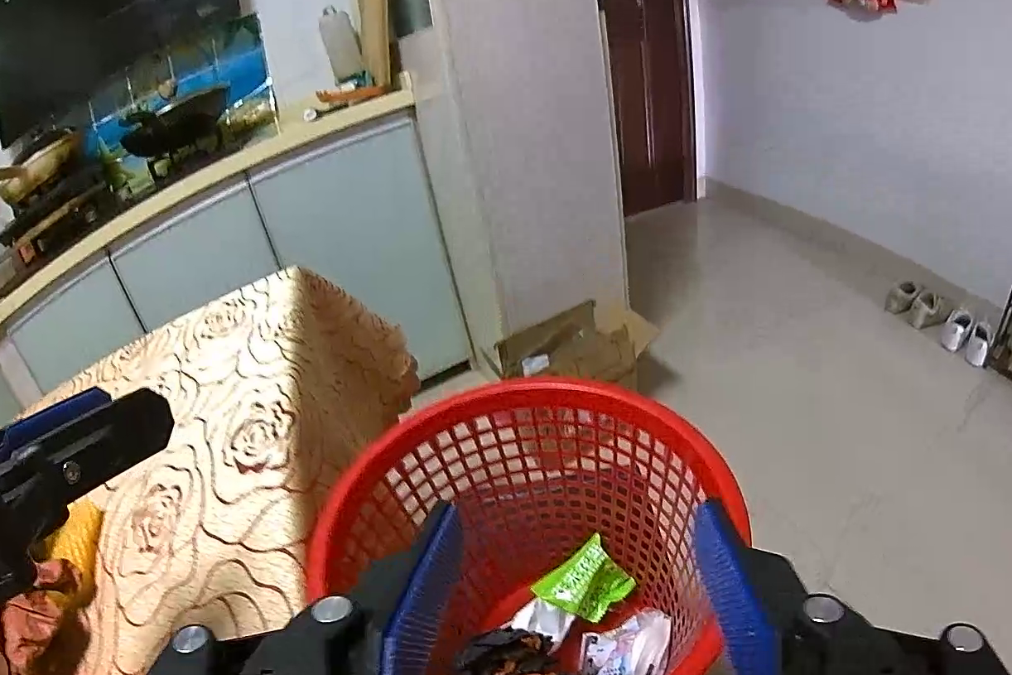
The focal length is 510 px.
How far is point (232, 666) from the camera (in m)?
0.062
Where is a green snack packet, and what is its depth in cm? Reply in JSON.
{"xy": [590, 580], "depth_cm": 32.4}
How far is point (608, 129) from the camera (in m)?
0.923
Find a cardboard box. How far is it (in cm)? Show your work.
Location: (585, 341)
Edges: (511, 336), (646, 348)
Apparent size = sqrt((646 - 511)^2 + (348 - 336)^2) = 136 px
Physical size ≈ 28.7 cm
Distance = focal length * physical size / apparent size = 510 * 28.7 / 136 = 107.6 cm
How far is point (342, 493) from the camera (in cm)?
24.1
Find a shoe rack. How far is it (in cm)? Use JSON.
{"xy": [1004, 345], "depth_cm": 112.2}
